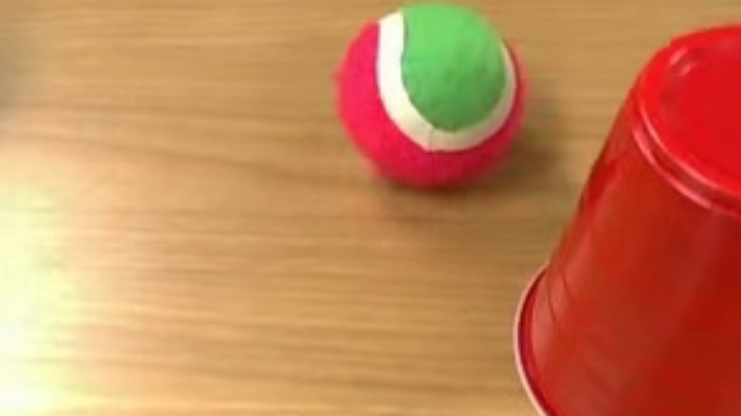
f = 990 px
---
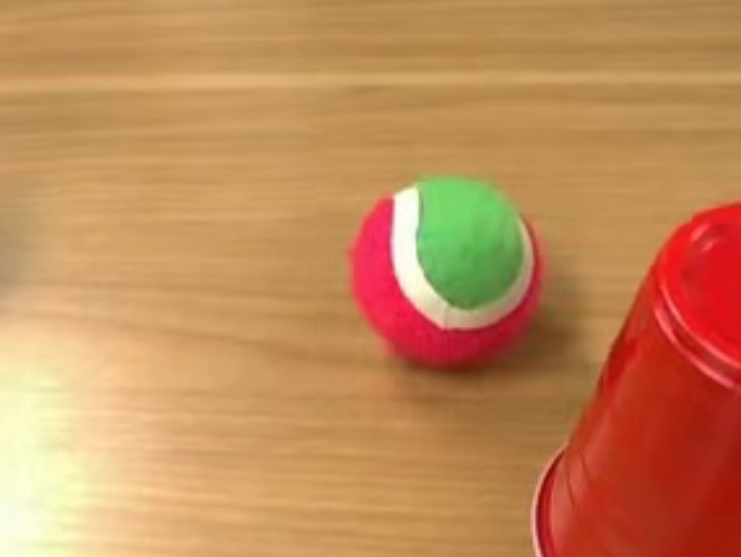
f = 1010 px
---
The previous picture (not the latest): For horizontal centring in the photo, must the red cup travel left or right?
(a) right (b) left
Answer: b
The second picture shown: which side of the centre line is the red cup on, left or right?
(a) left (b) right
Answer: b
